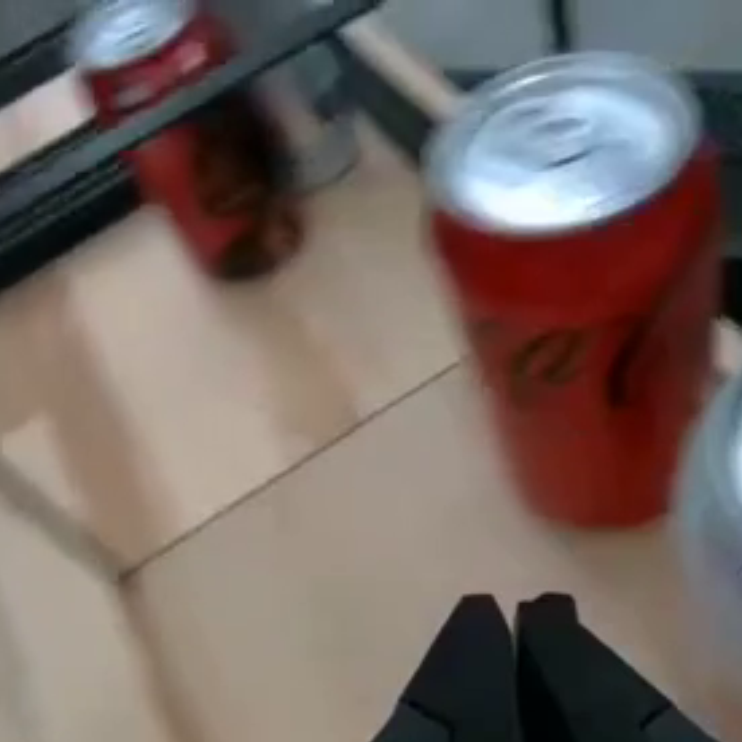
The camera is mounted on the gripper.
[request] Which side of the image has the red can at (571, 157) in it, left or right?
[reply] right
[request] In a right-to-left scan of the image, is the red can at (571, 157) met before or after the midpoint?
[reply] before
